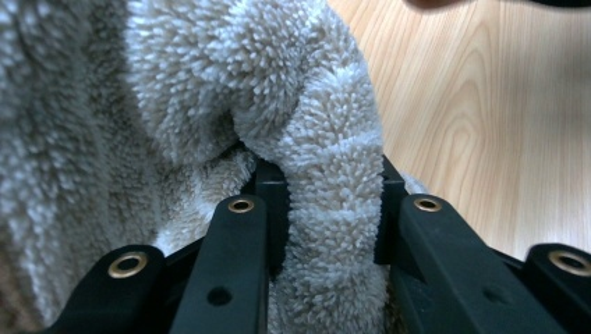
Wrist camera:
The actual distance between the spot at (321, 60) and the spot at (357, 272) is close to six centimetres.
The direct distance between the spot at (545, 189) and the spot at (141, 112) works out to twenty centimetres.
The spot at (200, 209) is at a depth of ten centimetres.
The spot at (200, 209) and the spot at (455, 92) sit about twenty-two centimetres from each other.
